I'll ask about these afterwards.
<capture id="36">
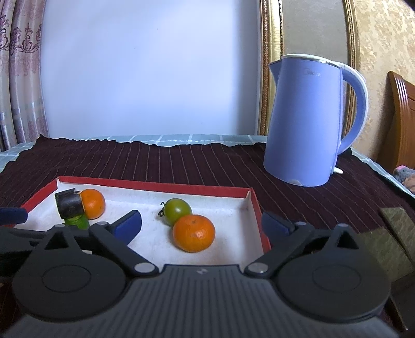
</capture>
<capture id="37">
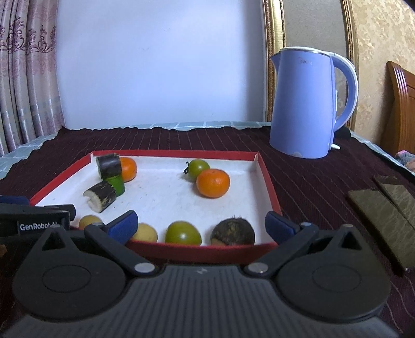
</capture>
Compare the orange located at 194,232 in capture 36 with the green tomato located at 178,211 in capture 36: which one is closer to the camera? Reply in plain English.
I'd say the orange.
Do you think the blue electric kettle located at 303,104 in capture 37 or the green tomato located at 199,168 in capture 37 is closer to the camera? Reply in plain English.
The green tomato.
